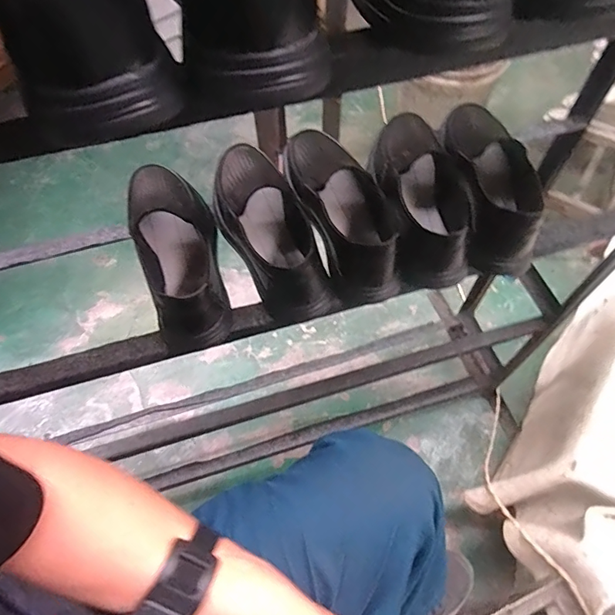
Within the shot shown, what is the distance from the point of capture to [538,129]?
678 mm

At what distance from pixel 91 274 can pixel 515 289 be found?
1229 mm

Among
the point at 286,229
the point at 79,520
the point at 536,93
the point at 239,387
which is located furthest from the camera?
the point at 536,93

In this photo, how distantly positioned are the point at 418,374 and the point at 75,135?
3.589ft

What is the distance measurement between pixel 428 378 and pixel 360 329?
22.4cm

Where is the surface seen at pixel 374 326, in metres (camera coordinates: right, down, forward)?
(0.186, 0.053, 1.297)

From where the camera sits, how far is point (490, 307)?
1.338 metres

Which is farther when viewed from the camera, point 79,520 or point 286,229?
point 286,229

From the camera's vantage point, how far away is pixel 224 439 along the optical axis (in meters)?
1.133

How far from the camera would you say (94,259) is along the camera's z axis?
1.361 m

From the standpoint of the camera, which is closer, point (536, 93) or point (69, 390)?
point (69, 390)

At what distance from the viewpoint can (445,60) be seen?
30.5 centimetres

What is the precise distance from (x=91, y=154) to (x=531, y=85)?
5.529 ft

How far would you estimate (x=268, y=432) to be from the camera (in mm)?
1149

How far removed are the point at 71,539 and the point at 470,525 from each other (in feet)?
3.173

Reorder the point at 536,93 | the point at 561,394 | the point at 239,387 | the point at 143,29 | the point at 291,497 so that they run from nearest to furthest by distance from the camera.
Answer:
the point at 143,29
the point at 291,497
the point at 561,394
the point at 239,387
the point at 536,93

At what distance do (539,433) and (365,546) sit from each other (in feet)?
2.477

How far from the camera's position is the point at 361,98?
5.750 feet

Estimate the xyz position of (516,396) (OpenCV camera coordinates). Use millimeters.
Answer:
(558, 239, 1236)

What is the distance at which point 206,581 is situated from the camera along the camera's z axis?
31.0cm

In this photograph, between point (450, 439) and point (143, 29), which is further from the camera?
point (450, 439)

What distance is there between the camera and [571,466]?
78.5cm

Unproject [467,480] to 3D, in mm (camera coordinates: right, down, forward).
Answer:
(374, 405, 1083)
